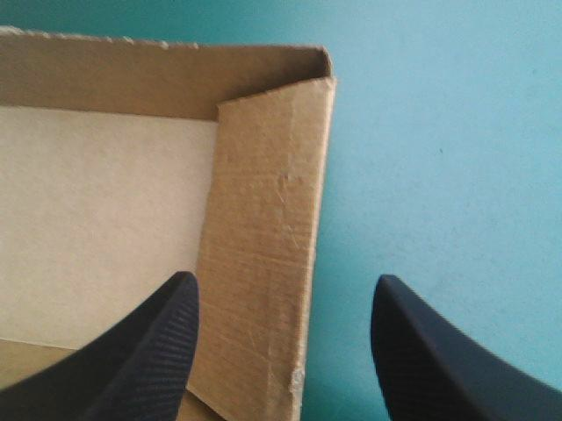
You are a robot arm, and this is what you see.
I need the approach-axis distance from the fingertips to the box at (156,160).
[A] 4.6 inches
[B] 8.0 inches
B
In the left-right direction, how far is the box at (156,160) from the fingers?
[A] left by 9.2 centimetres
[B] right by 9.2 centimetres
A
